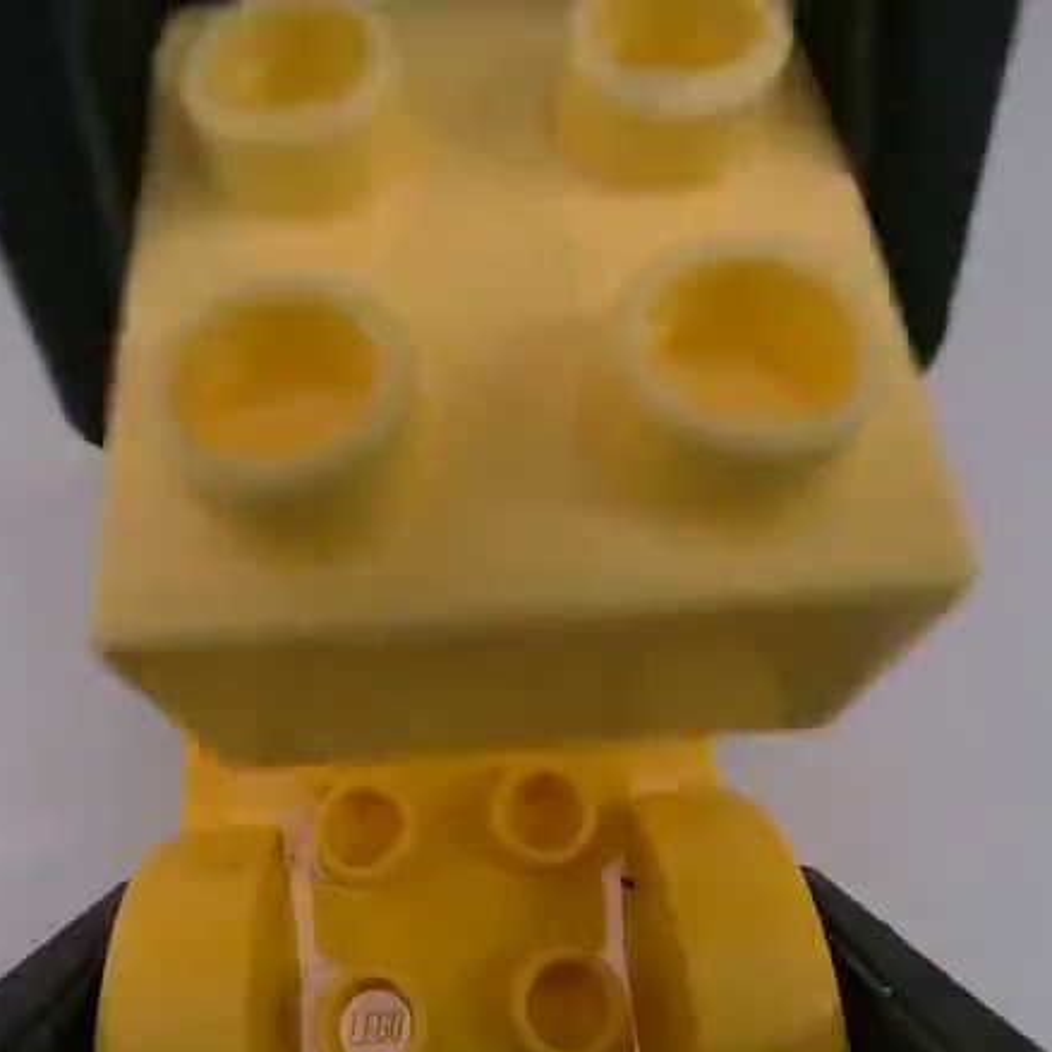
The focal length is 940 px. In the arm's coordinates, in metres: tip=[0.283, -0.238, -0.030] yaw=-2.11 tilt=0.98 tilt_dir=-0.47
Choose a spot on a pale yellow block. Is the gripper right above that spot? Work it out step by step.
Pale yellow block: pixel (552, 585)
Spot straight below the gripper: (473, 923)
Gap right in the image: about 0.009 m
Gap up in the image: about 0.001 m
Image right, in the arm's axes = (cos(yaw), sin(yaw)) = (cos(-2.11), sin(-2.11)) = (-0.513, -0.858)
Image up, in the arm's axes = (-sin(yaw), cos(yaw)) = (0.858, -0.513)
Move = gap right * image right + gap up * image up = 0.009 * (-0.513, -0.858) + 0.001 * (0.858, -0.513) = (-0.004, -0.008) m
Goal = tip + move = (0.283, -0.238) + (-0.004, -0.008) = (0.279, -0.246) m
Distance to move = sqrt((-0.004)^2 + (-0.008)^2) = 0.009 m
Lined up (within 0.02 m)? 0.009 < 0.02, so yes
